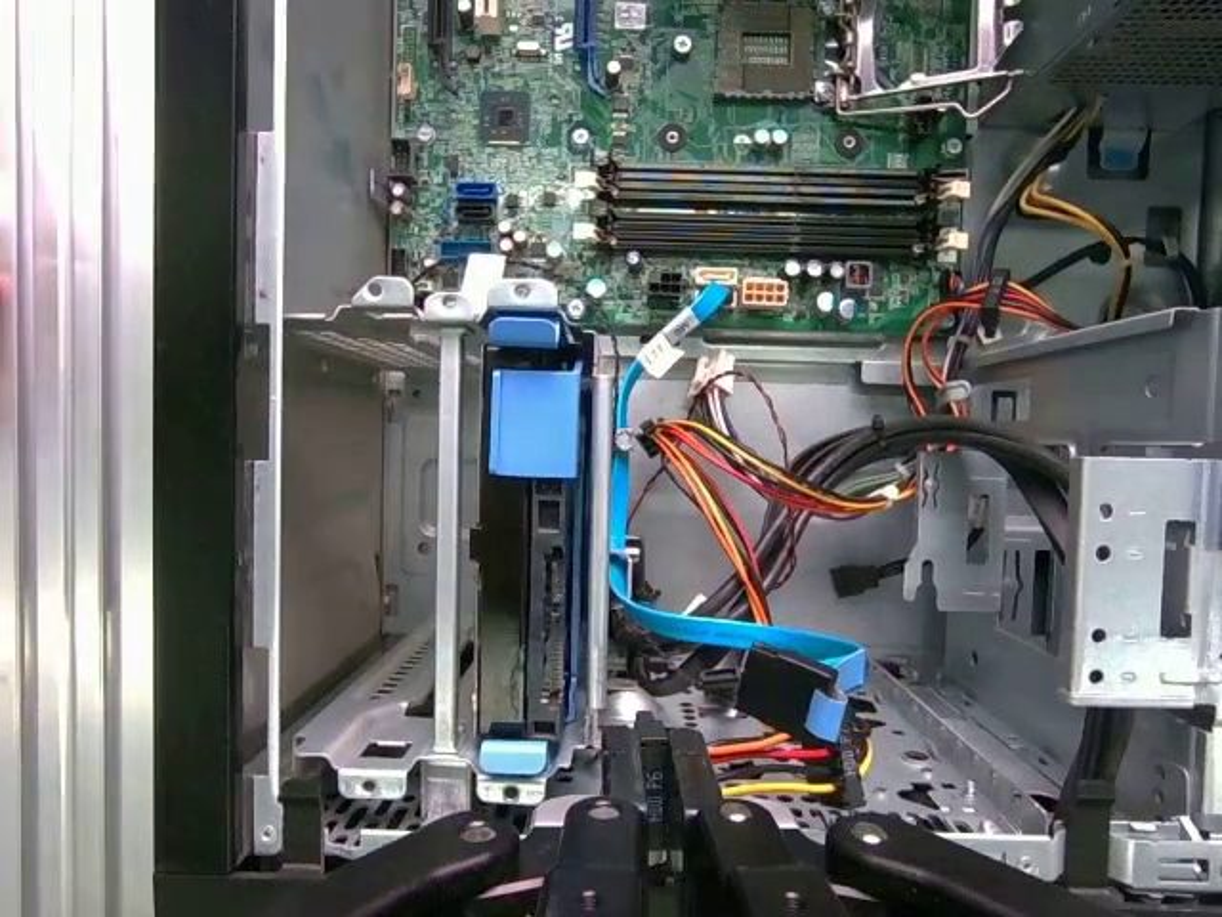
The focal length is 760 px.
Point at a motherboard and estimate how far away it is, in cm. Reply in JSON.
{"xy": [652, 151], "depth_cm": 32.5}
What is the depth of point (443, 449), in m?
0.192
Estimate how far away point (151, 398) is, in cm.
17.2
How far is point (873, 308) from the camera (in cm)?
32.7
